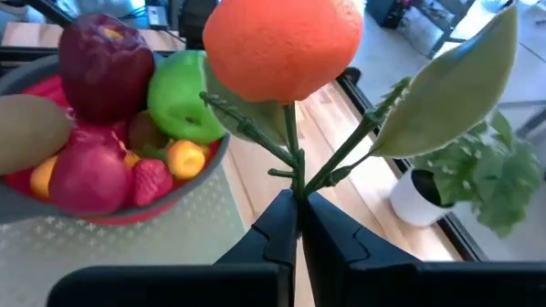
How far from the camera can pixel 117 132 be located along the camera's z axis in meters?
0.260

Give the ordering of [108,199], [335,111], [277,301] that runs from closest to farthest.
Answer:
1. [277,301]
2. [108,199]
3. [335,111]

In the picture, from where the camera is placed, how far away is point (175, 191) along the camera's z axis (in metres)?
0.228

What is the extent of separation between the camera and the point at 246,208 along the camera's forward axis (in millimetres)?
484

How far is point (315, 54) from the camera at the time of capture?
0.083m

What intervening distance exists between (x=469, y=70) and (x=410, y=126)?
23mm

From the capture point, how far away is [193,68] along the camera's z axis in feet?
0.765

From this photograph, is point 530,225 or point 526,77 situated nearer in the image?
point 530,225

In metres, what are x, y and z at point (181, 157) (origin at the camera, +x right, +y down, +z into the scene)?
(-0.071, 0.003, 0.232)

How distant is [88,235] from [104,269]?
0.926 ft

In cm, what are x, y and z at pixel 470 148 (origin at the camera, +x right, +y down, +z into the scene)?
(26.6, -0.7, 39.4)

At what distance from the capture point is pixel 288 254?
0.062 m

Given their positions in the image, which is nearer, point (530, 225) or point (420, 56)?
point (530, 225)

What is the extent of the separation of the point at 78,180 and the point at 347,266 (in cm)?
17.4

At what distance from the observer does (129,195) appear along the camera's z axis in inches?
8.01

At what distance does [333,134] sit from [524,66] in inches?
170.46

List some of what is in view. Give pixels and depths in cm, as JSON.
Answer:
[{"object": "leaf", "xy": [451, 83], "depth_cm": 8.9}]

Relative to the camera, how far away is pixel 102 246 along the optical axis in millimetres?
266
